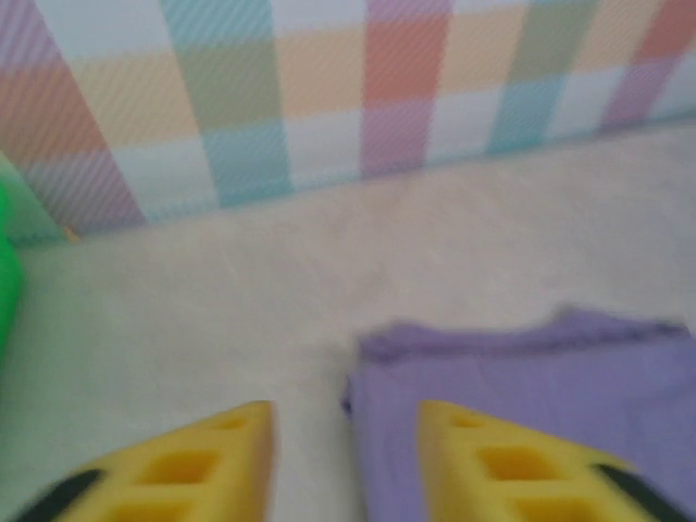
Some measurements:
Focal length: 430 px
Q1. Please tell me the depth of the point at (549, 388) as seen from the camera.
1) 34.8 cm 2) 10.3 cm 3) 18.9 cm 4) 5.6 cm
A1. 1

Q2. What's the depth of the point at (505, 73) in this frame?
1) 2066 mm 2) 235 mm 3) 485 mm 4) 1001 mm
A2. 3

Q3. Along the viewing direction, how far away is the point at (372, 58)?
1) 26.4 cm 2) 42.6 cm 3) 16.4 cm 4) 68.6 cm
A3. 2

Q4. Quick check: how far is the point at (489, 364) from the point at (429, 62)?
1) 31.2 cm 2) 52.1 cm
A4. 1

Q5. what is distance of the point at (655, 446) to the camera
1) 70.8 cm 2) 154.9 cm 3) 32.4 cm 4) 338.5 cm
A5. 3

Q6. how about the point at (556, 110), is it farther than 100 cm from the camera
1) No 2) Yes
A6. 1

